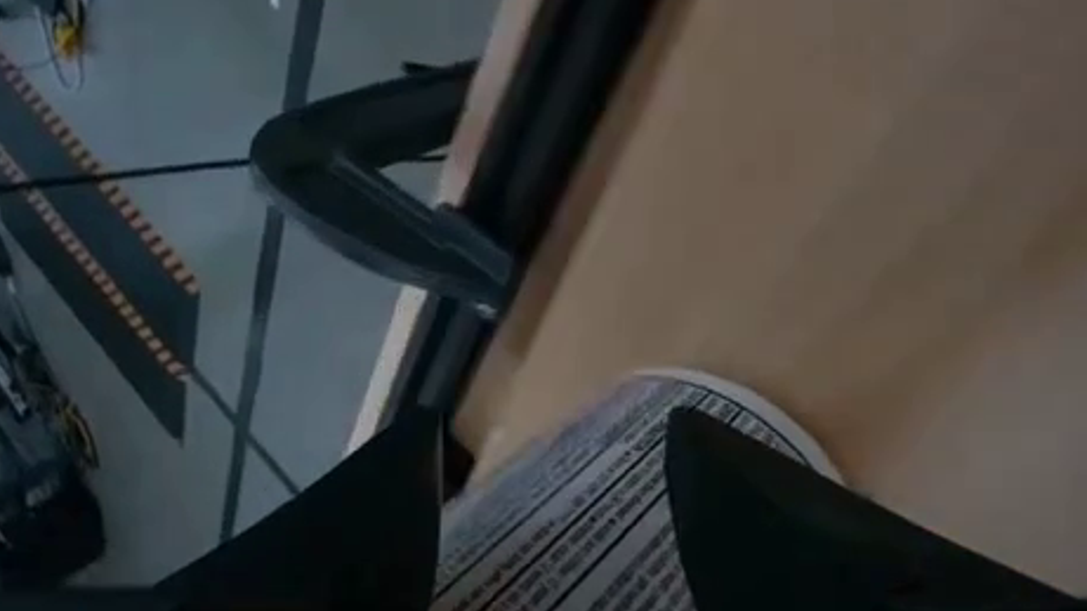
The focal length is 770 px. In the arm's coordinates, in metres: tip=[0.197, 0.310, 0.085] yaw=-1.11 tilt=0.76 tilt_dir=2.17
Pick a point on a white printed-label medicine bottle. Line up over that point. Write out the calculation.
White printed-label medicine bottle: pixel (600, 557)
Going straight down, the gripper lands at: (735, 335)
Error right in the image ≈ 0.008 m (measured parallel to the ground, though from here the point appears left of the landing spot)
Error up in the image ≈ -0.014 m
Image right, in the arm's axes = (cos(yaw), sin(yaw)) = (cos(-1.11), sin(-1.11)) = (0.445, -0.896)
Image up, in the arm's axes = (-sin(yaw), cos(yaw)) = (0.896, 0.445)
Move = error right · image right + error up · image up = 0.008 · (0.445, -0.896) + (-0.014) · (0.896, 0.445) = (-0.009, -0.013) m
Goal = tip + move = (0.197, 0.310) + (-0.009, -0.013) = (0.188, 0.297) m
Length of the move = √((-0.009)² + (-0.013)²) = 0.016 m
Lined up before the move (within 0.02 m)? 0.016 < 0.02, so yes
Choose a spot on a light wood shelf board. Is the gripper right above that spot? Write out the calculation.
Light wood shelf board: pixel (918, 192)
Going straight down, the gripper lands at: (735, 335)
Error right in the image ≈ 0.025 m
Error up in the image ≈ 0.032 m
Image right, in the arm's axes = (cos(yaw), sin(yaw)) = (cos(-1.11), sin(-1.11)) = (0.445, -0.896)
Image up, in the arm's axes = (-sin(yaw), cos(yaw)) = (0.896, 0.445)
Move = error right · image right + error up · image up = 0.025 · (0.445, -0.896) + 0.032 · (0.896, 0.445) = (0.040, -0.008) m
Goal = tip + move = (0.197, 0.310) + (0.040, -0.008) = (0.237, 0.302) m
Length of the move = √(0.040² + (-0.008)²) = 0.041 m
Lined up (within 0.02 m)? 0.041 ≥ 0.02, so no
